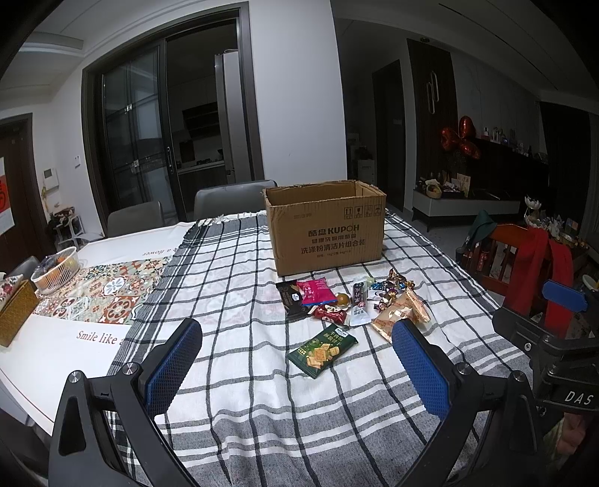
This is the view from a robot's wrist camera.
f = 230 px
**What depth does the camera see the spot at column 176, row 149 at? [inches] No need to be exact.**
132 inches.

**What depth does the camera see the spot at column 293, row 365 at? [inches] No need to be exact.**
11 inches.

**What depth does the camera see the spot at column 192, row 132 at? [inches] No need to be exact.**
128 inches.

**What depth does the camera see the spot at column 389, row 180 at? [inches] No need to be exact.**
125 inches.

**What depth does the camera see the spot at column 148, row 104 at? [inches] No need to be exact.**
49 inches.

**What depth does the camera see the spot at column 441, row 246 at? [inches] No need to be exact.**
78 inches.

